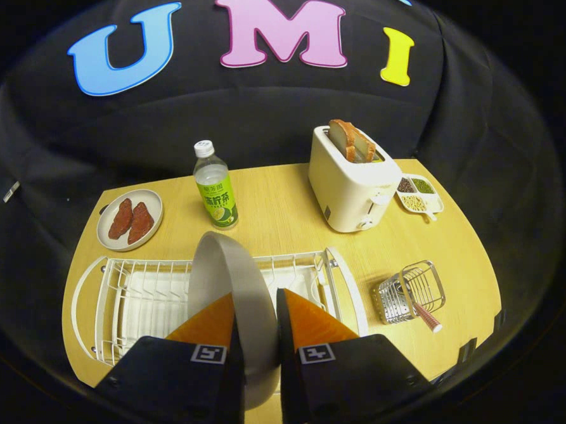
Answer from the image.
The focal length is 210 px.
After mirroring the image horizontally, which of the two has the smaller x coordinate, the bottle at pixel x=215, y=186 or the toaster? the toaster
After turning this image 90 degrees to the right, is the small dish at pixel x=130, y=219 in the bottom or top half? top
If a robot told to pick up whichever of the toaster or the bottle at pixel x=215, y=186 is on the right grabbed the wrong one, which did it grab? the bottle
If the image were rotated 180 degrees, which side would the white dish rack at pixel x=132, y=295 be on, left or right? right
